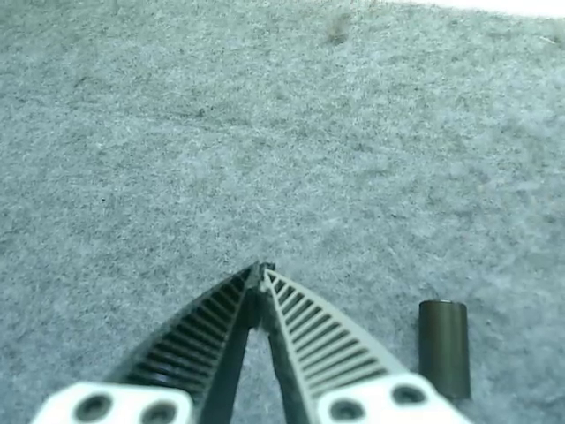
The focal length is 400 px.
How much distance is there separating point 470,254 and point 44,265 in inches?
8.01

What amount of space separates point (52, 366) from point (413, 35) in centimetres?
25.2

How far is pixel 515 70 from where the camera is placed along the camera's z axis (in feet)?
0.692

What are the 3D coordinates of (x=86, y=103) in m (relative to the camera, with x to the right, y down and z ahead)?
(-0.120, -0.065, 0.243)

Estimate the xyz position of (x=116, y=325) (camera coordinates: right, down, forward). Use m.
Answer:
(-0.076, 0.052, 0.183)

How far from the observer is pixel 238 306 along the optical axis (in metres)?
0.108

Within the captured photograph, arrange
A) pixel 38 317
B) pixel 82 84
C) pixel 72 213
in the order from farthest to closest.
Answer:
pixel 82 84 → pixel 72 213 → pixel 38 317

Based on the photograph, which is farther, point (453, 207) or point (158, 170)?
point (158, 170)

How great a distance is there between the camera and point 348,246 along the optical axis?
183mm

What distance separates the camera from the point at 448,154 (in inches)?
7.69

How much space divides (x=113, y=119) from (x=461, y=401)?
0.225 m

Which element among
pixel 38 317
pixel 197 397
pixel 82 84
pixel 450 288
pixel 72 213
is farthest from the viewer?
pixel 82 84

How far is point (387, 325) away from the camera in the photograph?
16.6 cm

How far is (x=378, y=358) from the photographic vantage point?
0.084 metres

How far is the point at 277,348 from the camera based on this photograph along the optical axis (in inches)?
3.90

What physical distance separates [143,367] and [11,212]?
0.603 ft

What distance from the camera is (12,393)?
0.578ft

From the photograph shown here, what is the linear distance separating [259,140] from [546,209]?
0.461 feet

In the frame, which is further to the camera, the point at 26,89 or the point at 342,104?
the point at 26,89

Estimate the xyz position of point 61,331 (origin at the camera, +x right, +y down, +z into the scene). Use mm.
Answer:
(-102, 56, 185)

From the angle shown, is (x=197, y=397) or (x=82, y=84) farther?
(x=82, y=84)

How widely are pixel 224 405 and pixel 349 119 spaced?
0.161 m

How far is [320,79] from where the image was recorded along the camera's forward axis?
22.6cm
